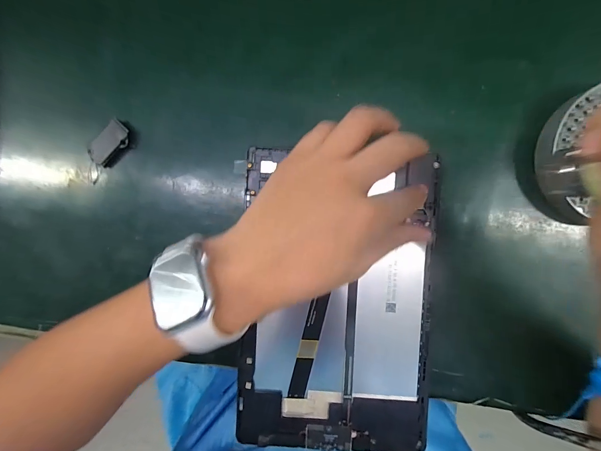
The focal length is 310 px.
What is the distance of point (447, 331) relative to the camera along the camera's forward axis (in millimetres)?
276

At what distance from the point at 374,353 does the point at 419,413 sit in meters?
0.061

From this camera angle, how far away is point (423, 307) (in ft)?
0.813

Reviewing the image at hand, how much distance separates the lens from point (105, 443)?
0.975 meters

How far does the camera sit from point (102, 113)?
279 millimetres

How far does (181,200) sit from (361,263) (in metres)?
0.172

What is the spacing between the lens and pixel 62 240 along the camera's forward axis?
27.4 cm

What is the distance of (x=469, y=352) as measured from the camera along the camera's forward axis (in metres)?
0.276

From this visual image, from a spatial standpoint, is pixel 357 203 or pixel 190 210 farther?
pixel 190 210

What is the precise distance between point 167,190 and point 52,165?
0.109m

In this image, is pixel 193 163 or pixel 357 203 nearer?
pixel 357 203

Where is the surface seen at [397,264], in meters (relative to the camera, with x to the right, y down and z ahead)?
(0.078, 0.031, 0.246)

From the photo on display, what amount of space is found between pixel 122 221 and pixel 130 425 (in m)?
1.104

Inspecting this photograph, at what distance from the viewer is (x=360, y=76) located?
0.885ft

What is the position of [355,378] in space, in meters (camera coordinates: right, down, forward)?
(0.044, 0.122, 0.246)

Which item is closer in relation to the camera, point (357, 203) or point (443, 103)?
point (357, 203)

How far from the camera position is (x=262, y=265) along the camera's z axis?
18.5cm

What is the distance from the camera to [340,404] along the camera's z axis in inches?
9.81

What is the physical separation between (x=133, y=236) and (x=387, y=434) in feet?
0.895

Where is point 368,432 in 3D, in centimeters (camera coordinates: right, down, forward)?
(5.5, 16.7, 24.9)

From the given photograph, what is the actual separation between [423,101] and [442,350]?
0.219 metres
